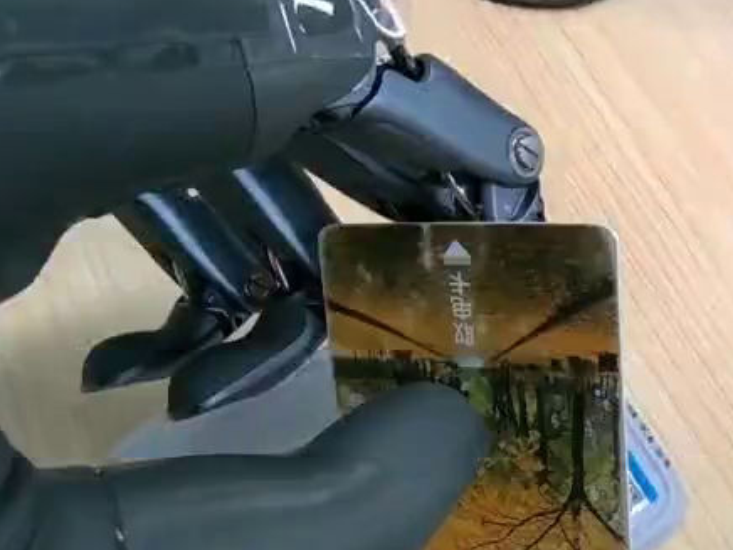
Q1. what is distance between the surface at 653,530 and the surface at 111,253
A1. Approximately 0.154 meters.

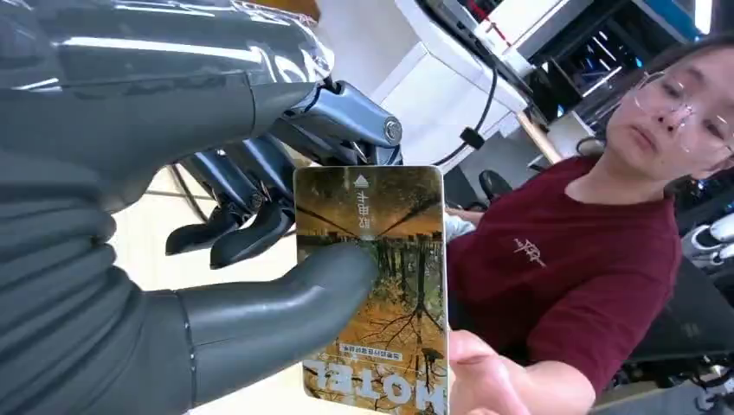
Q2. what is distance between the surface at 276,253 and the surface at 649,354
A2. Approximately 0.559 meters.

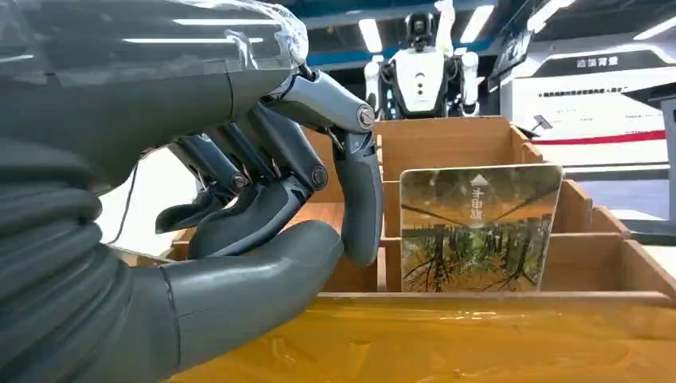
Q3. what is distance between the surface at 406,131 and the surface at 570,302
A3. Approximately 0.160 meters.

